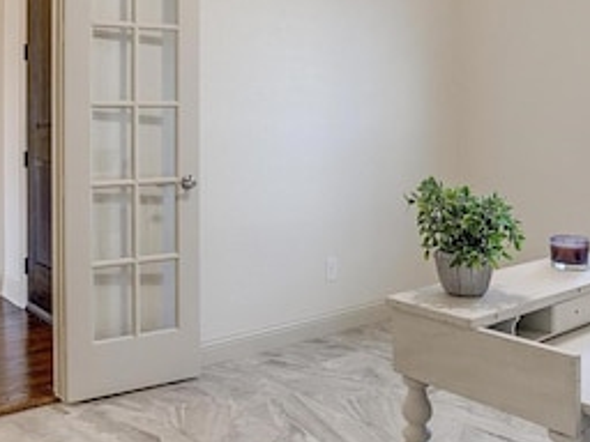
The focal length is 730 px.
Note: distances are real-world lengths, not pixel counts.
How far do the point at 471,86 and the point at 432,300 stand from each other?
320 centimetres

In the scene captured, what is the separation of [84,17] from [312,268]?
1904 millimetres

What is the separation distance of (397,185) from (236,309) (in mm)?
1359

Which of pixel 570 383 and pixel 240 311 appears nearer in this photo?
pixel 570 383

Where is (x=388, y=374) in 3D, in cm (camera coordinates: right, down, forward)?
(46, 73, 371)

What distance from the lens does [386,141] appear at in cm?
446

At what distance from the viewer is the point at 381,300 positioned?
4.59m

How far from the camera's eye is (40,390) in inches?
136

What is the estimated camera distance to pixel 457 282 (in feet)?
6.16

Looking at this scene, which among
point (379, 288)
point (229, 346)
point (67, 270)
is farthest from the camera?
point (379, 288)

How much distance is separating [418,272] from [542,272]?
2.60 m

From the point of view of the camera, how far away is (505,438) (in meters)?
3.01

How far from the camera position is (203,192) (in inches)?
145

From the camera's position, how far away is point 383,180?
14.7ft

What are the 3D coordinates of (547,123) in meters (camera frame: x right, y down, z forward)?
(1.52, -0.60, 4.37)

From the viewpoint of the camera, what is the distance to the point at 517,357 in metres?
1.61

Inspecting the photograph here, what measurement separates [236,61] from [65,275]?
1.35m

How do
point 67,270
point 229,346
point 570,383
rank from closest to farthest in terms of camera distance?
point 570,383, point 67,270, point 229,346

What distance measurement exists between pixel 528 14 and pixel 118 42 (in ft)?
8.37

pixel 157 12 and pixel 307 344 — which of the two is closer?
pixel 157 12

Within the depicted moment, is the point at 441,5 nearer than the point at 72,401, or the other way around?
the point at 72,401

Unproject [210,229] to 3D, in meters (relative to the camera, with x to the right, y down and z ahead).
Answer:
(-0.43, 0.03, 3.73)

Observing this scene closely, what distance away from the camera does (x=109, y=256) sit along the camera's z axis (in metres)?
3.38
